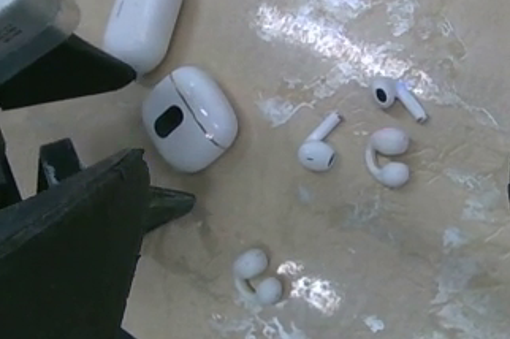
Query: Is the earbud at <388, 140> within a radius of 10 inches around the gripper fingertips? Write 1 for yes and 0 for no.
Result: 1
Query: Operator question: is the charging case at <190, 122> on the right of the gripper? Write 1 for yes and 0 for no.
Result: 0
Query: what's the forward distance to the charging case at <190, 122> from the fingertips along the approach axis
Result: ~4.2 inches.
